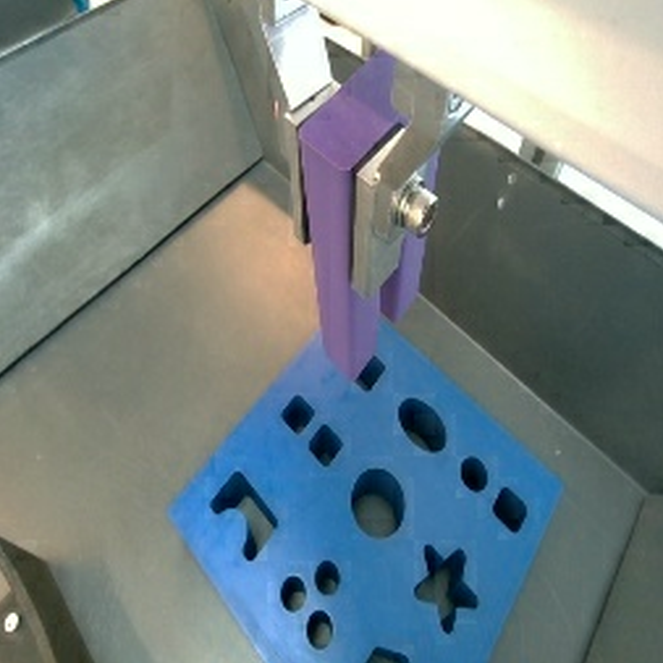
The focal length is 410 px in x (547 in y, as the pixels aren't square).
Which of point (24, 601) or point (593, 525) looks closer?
point (24, 601)

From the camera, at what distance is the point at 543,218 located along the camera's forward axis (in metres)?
0.349

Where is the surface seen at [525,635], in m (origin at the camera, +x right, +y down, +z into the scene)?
(0.159, 0.187, 0.337)

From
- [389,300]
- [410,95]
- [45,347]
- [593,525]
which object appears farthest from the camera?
[45,347]

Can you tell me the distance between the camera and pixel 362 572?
309mm

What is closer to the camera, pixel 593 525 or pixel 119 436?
pixel 593 525

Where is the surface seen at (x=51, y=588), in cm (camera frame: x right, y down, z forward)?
(-23.3, 16.0, 33.2)

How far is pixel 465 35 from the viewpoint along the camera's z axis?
0.224 feet

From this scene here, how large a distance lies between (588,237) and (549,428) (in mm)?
157

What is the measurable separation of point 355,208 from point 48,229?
1.474 feet

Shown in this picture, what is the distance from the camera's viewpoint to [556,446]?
0.408 metres

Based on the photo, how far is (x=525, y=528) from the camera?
0.325m

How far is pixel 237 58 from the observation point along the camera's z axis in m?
0.526

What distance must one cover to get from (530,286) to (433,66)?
0.352 m

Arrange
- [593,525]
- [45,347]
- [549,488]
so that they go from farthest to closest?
[45,347] → [593,525] → [549,488]

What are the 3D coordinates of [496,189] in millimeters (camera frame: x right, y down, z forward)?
(148, -95, 368)

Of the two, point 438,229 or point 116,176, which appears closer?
point 438,229

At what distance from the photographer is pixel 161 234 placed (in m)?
0.515

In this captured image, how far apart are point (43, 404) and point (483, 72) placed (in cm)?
48.9

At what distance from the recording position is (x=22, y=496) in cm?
37.9

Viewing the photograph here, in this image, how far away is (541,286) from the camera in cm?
37.7

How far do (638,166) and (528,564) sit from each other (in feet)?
1.029

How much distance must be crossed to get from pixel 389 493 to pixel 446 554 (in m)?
0.063
